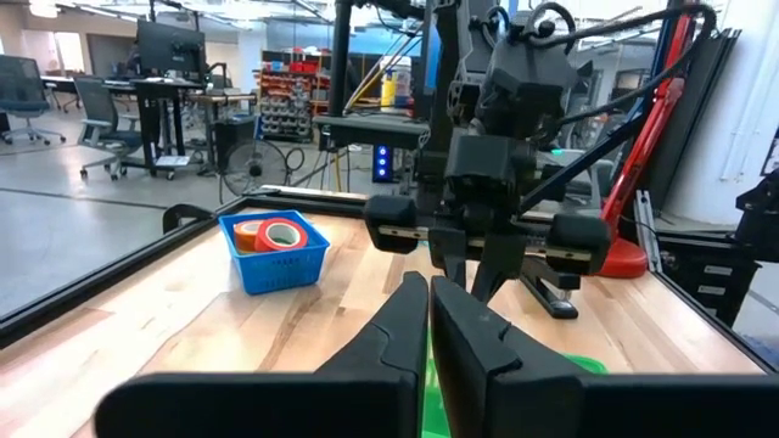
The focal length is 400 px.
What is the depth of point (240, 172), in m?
3.166
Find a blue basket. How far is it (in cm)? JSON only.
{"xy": [282, 269], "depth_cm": 45.4}
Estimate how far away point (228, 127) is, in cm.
322.3
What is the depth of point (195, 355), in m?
0.351
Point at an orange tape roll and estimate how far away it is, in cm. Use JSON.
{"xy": [245, 229], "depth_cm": 48.9}
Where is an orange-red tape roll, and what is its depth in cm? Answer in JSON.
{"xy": [282, 236], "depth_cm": 48.9}
